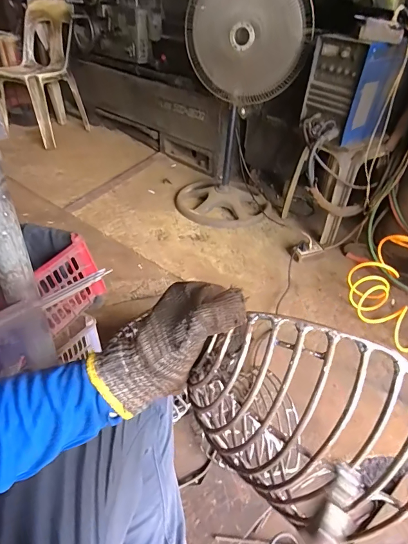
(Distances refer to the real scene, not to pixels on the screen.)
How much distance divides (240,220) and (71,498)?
137.7 centimetres

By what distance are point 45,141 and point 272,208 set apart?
4.810ft

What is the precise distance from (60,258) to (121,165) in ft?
4.632

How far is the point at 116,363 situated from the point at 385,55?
4.180ft

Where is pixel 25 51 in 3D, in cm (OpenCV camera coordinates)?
(-108.7, -134.2, 217.8)

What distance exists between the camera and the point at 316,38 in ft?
3.992

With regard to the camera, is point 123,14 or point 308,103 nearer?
point 308,103

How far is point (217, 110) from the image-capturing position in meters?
1.801

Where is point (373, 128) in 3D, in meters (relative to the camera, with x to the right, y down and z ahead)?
(0.597, -0.504, 1.259)

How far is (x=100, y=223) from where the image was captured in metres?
1.582

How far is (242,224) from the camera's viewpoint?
1.640 m

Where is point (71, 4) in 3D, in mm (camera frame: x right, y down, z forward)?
(-695, -1406, 1881)

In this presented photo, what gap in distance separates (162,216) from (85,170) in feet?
1.901

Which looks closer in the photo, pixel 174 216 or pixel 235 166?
pixel 174 216

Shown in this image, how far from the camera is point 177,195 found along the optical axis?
1815mm

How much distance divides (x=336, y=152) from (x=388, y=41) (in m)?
0.351

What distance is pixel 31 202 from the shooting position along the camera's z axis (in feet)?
5.141

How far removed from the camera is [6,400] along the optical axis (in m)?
0.320

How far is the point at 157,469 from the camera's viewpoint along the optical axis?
0.532 metres

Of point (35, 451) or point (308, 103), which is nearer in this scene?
point (35, 451)

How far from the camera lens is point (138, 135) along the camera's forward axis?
2287 millimetres

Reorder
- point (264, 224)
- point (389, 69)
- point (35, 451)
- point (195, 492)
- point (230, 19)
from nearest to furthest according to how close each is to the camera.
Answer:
point (35, 451) < point (195, 492) < point (389, 69) < point (230, 19) < point (264, 224)

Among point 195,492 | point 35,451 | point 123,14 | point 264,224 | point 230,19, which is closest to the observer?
point 35,451
